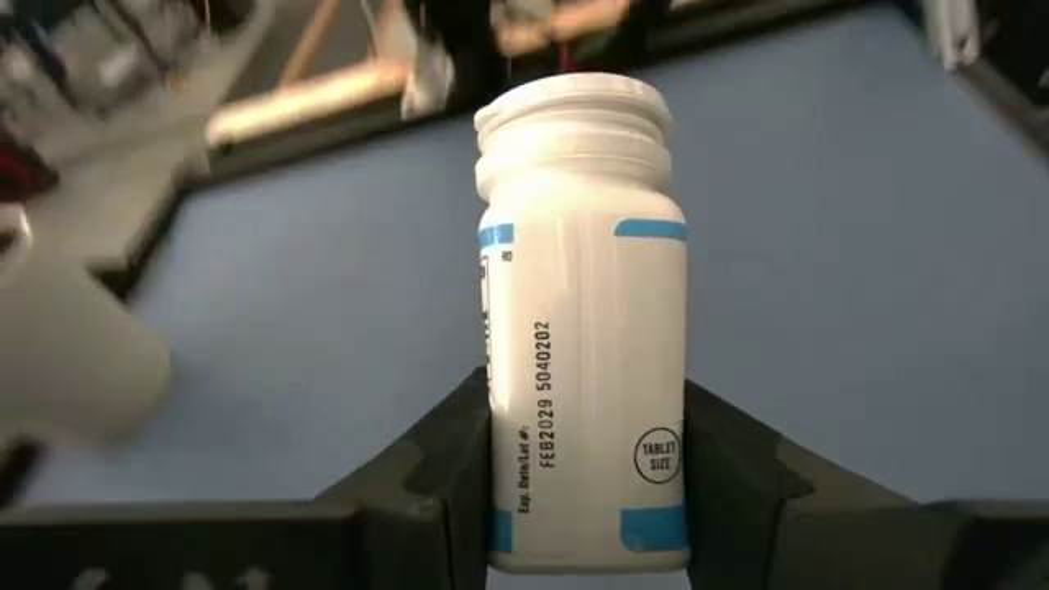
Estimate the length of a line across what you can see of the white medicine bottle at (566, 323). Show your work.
Actual span ≈ 3.3 cm
Endpoints: (484, 327), (686, 319)
Apparent span = √((686 - 484)² + (327 - 319)²) = 202 px
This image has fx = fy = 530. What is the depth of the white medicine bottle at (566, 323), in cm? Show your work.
Distance from the camera = focal length · actual span / apparent span = 530 · 3.3 / 202 = 8.7 cm
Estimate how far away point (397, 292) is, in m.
0.404
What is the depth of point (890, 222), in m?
0.317
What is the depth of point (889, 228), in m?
0.315
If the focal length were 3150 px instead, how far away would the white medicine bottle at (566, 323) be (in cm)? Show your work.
Distance from the camera = focal length · actual span / apparent span = 3150 · 3.3 / 202 = 51.5 cm
